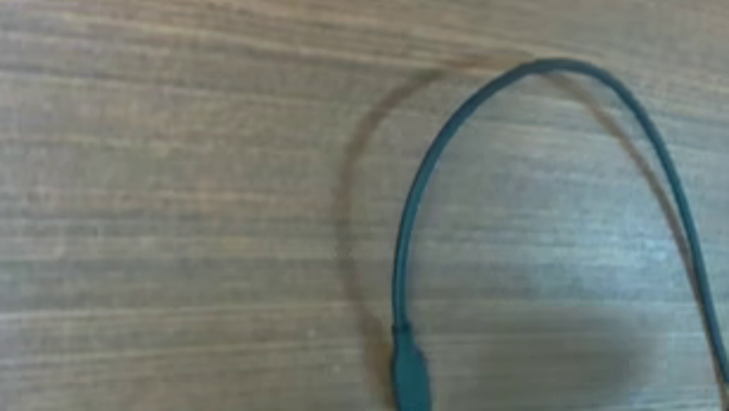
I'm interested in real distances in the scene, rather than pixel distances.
Operator: Now find how far the point at 281,115 is from the point at 86,381.
Robot: ~3.9 inches
Operator: Say how far the point at 176,388 is from the point at 108,326.
Robot: ~1.1 inches
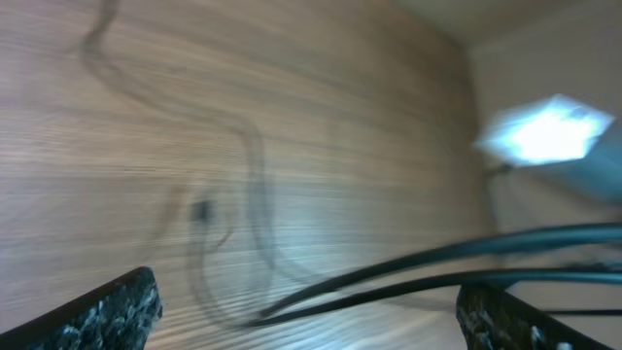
Operator: Now find how far the point at 262,326 is from the point at 103,231.
Robot: ~7.5 inches
Operator: Say how far the point at 327,263 is from the point at 377,114.
Robot: ~10.8 inches
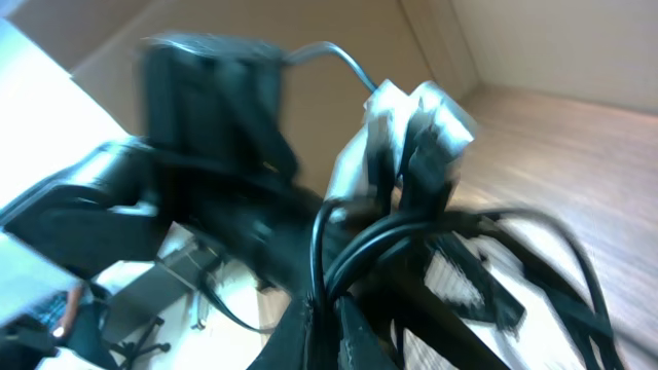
Operator: Now find how far the point at 46,255 is from the point at 656,85.
Robot: ~30.1 inches
Operator: Say how far the point at 191,103 is from the point at 418,143.
Robot: ~4.4 inches
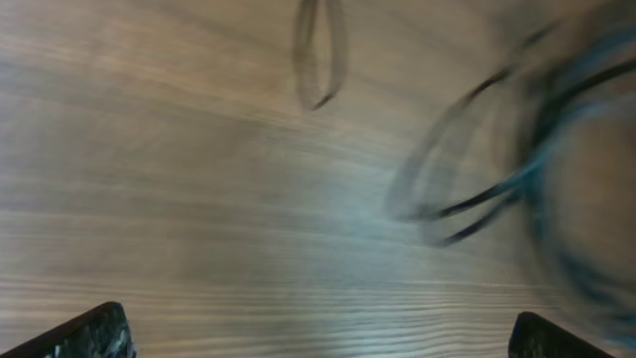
Operator: Now find how far the point at 274,137 is from the point at 186,117.
Robot: ~2.6 inches
Operator: Say how far the point at 273,267 is from the point at 470,298.
Robot: ~9.9 inches
